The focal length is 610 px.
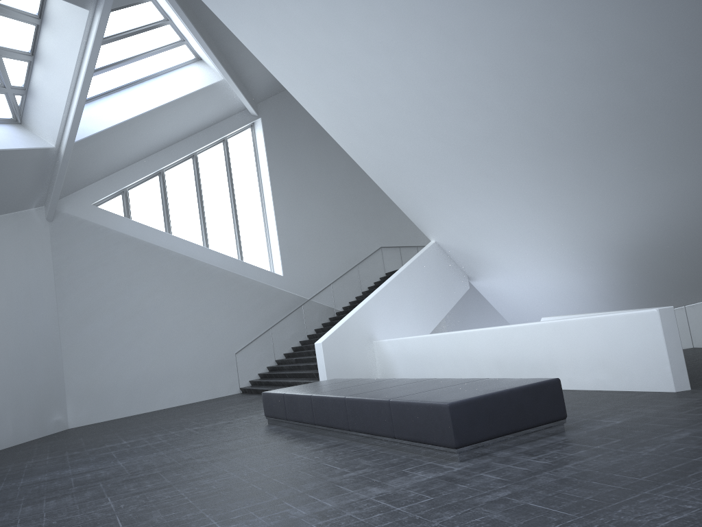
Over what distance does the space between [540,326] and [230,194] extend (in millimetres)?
14034

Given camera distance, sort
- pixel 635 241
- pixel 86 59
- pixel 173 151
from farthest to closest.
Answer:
1. pixel 173 151
2. pixel 86 59
3. pixel 635 241

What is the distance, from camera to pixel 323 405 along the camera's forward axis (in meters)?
8.52

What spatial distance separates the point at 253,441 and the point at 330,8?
734cm

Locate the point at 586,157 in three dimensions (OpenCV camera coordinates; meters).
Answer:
(3.95, -1.78, 10.20)

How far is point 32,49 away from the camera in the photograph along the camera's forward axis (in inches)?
538

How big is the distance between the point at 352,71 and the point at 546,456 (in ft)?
28.8

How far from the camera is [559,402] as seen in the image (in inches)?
255

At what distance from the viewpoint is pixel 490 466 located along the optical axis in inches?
217

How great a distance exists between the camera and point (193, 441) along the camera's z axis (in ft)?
32.9

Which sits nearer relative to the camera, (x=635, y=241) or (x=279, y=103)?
(x=635, y=241)

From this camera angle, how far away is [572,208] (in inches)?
471

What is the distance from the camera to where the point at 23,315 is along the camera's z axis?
1483 cm

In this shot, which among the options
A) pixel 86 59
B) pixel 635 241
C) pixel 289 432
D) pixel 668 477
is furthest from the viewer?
pixel 86 59

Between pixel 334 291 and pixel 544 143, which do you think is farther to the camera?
pixel 334 291

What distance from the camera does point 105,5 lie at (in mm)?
12659

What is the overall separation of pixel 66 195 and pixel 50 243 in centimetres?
147

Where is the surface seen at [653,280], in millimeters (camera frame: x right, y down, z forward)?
(6318, 351, 12690)

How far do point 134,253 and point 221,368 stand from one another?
4.46 m

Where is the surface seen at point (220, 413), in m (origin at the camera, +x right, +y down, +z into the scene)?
(-3.00, 3.45, 13.98)

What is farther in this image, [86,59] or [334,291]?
[334,291]

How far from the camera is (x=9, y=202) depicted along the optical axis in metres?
14.7

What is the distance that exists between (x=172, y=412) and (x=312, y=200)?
32.6ft
